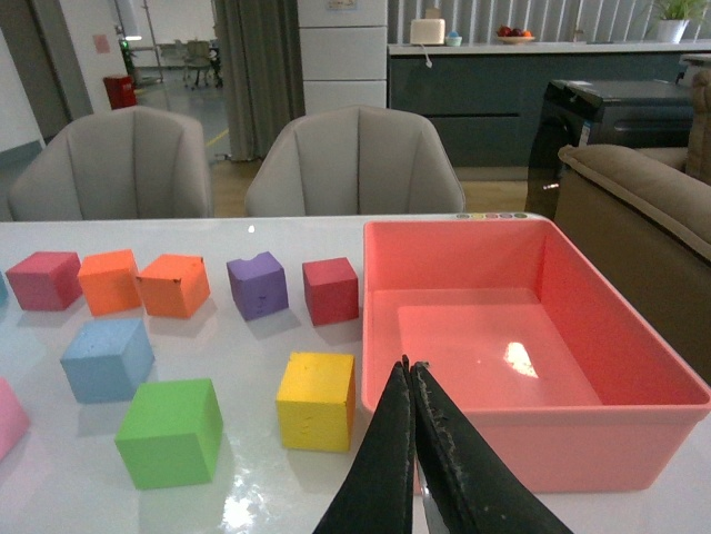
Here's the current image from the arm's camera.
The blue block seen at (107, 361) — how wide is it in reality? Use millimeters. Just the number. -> 90
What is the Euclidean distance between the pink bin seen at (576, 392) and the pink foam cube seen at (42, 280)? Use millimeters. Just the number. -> 661
